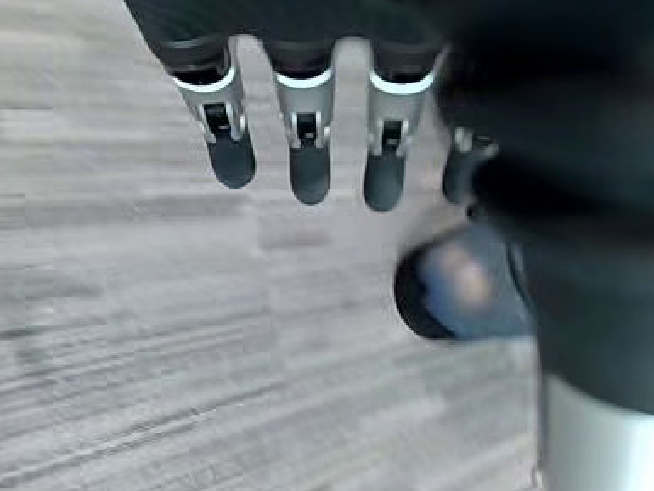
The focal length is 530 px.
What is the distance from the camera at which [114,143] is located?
0.614 metres

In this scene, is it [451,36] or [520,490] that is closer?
[451,36]

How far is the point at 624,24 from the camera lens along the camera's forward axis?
0.158 feet

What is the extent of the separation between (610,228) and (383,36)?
5.1cm

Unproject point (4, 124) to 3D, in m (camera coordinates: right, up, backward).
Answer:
(-0.313, 0.117, -0.571)

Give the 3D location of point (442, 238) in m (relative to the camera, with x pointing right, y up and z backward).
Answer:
(0.173, 0.010, -0.779)

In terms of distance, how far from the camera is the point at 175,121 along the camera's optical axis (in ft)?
2.127

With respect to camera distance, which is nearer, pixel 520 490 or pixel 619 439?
pixel 619 439

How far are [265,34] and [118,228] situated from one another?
1.794 ft

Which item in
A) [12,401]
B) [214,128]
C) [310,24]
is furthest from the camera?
[12,401]

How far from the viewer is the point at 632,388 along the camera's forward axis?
6.4cm

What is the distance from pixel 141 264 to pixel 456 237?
0.415 metres

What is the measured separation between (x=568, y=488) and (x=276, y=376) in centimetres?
58.9

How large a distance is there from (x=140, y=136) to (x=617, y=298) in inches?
24.75

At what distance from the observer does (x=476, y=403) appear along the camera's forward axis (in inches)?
30.81

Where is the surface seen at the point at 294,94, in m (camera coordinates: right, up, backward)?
(-0.009, 0.044, -0.160)

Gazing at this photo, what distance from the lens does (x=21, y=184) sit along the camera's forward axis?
56.7 centimetres

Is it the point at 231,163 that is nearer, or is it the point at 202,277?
the point at 231,163

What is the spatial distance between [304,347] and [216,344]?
110mm

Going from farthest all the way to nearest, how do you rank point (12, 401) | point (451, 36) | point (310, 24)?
point (12, 401) → point (310, 24) → point (451, 36)

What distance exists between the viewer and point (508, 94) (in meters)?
0.062

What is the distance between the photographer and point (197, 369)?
23.92 inches

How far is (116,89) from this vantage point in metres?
0.625
